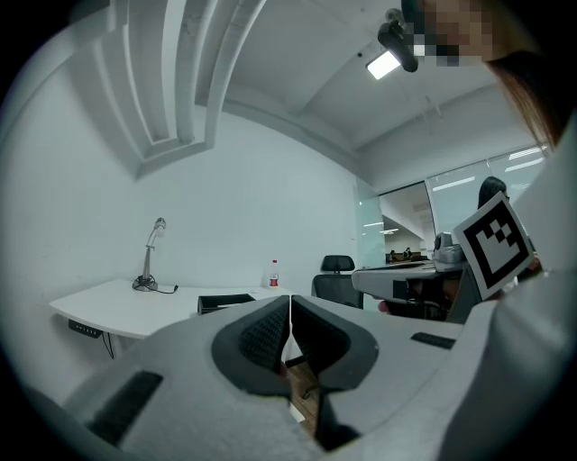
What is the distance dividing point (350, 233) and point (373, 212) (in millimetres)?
836

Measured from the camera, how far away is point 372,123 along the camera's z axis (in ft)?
6.526

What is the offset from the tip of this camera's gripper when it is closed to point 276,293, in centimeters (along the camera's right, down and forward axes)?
(-9.4, 39.0, 79.0)

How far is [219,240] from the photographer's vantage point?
3.036 ft

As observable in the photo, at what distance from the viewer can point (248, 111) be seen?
1355 mm

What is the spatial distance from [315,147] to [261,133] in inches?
37.81

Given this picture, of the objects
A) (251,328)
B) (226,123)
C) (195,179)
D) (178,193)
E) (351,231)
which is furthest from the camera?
(351,231)

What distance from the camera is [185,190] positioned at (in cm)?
84.1

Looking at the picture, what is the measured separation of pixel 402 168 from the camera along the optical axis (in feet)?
6.618

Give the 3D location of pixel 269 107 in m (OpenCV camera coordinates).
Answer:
(-0.276, -1.734, 1.529)

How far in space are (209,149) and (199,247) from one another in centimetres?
81.2

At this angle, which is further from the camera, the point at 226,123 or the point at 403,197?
the point at 403,197

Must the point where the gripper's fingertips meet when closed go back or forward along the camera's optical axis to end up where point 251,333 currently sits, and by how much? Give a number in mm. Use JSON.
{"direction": "back", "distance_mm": 49}

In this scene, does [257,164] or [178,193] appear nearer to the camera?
[178,193]

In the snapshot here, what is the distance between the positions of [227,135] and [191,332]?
1.470 meters

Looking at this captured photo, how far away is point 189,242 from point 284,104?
7.485ft

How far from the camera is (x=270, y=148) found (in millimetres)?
1269

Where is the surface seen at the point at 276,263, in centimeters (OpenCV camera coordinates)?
(-9.3, 25.3, 100.6)

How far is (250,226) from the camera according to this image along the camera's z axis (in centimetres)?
106.1

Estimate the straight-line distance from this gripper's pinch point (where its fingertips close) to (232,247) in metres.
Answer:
0.960

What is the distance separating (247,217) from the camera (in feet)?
3.469

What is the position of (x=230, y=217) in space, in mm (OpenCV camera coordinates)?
(-445, -96, 990)

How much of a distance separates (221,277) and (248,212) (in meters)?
0.545

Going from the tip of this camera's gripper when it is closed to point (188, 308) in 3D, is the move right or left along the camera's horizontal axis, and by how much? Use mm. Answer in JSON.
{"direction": "left", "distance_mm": 450}

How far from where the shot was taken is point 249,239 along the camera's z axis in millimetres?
1042

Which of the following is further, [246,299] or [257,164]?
[257,164]

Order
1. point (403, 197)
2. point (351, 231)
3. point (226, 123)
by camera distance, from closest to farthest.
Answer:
point (226, 123)
point (351, 231)
point (403, 197)
